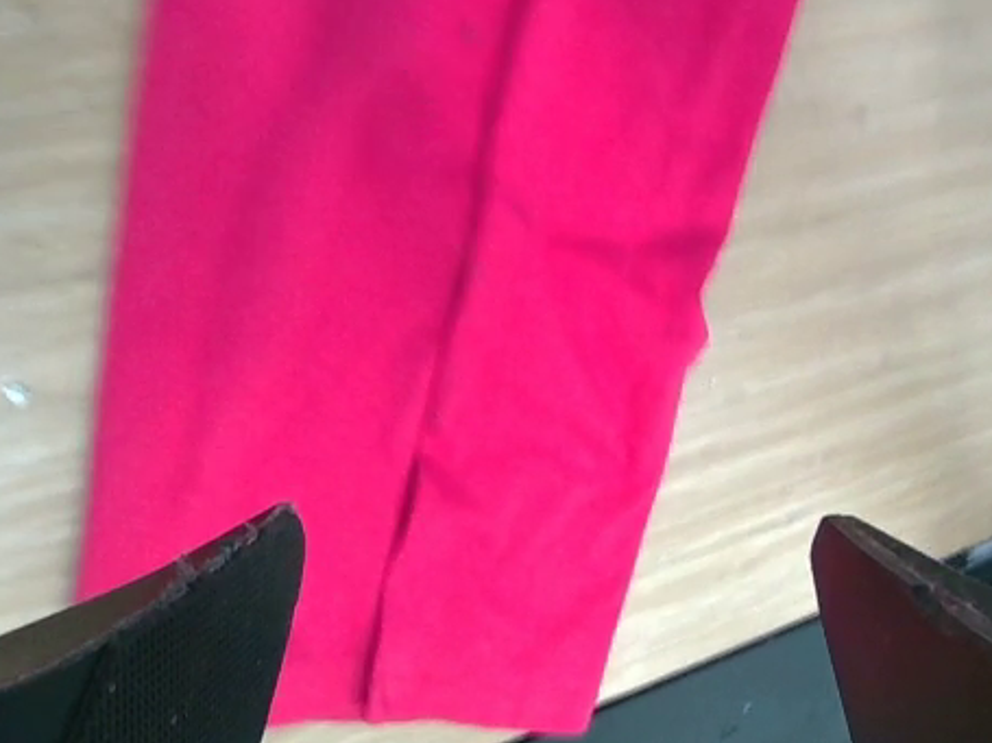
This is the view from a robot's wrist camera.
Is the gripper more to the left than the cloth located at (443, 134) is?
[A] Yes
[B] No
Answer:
B
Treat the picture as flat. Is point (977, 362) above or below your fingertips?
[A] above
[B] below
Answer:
A
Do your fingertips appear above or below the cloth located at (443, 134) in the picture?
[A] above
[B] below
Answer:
B
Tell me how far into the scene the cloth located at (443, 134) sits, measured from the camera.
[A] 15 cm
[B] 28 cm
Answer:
B
